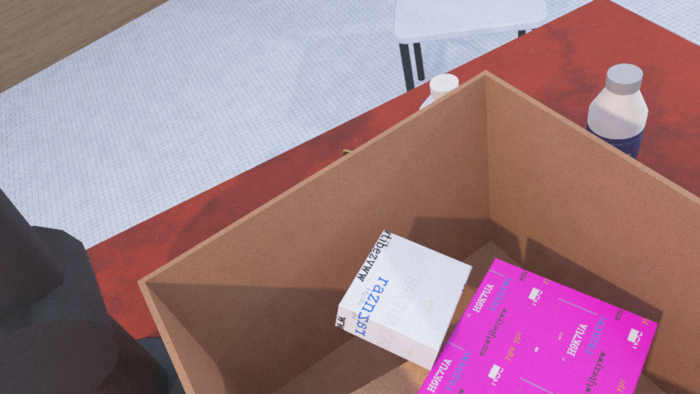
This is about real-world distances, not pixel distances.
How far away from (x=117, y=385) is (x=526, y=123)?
386 mm

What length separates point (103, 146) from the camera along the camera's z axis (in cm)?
237.2

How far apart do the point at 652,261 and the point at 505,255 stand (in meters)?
0.202

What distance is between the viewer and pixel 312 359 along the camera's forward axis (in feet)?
1.758

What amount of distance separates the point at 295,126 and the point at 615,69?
1.744 m

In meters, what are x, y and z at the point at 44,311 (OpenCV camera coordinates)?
(-0.200, 0.075, 0.369)

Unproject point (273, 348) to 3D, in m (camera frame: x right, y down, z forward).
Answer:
(-0.067, 0.132, 0.491)

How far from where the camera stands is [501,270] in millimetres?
424

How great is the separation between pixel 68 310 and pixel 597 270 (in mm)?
395

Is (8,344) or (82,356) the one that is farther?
(82,356)

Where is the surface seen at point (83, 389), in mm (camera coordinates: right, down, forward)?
(-197, 142, 415)

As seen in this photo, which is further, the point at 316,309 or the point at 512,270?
the point at 316,309

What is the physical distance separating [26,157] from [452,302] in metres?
2.534

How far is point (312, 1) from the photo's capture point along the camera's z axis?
2820 mm

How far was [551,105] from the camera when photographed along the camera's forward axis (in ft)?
2.340

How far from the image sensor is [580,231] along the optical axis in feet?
1.447

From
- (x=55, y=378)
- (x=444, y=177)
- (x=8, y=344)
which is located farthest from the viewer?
(x=444, y=177)

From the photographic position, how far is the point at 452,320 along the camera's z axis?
1.783 ft

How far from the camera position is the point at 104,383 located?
1.464ft

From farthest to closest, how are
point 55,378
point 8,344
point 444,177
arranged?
point 444,177 > point 55,378 > point 8,344

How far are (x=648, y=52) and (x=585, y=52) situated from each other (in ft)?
0.251

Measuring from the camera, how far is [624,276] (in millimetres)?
422
